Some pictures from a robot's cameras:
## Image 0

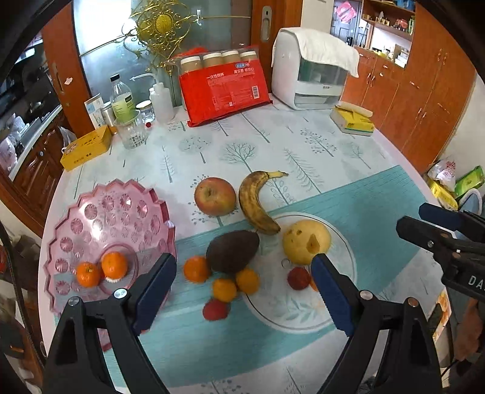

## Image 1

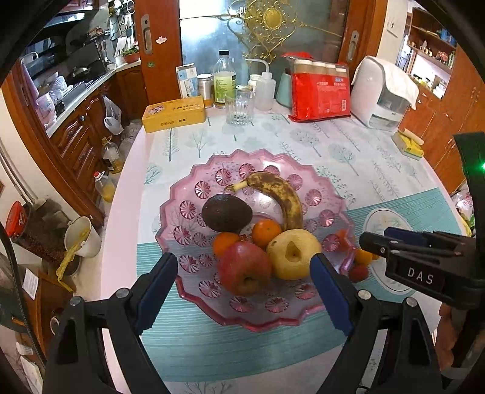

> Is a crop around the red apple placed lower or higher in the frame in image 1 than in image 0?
lower
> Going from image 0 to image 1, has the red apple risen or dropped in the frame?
dropped
